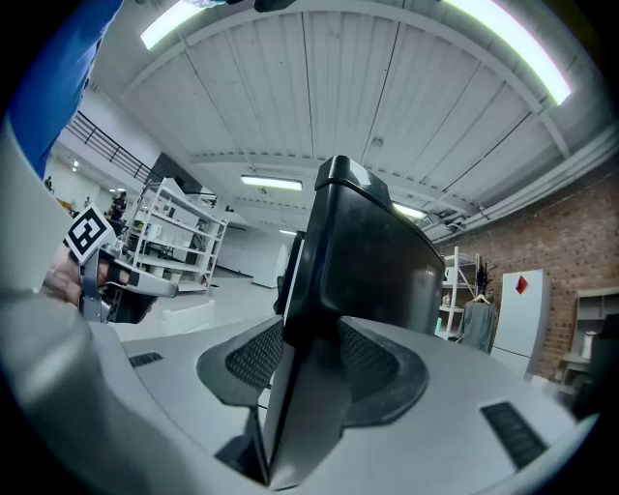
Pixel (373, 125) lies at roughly 1.4 m from the camera.
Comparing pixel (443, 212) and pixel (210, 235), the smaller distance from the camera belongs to pixel (443, 212).
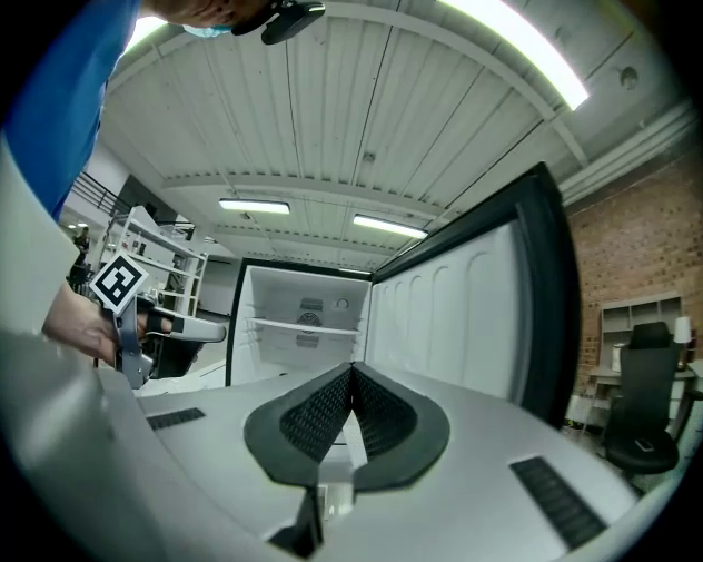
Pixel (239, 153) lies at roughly 1.6 m from the camera.
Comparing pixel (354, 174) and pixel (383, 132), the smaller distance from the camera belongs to pixel (383, 132).
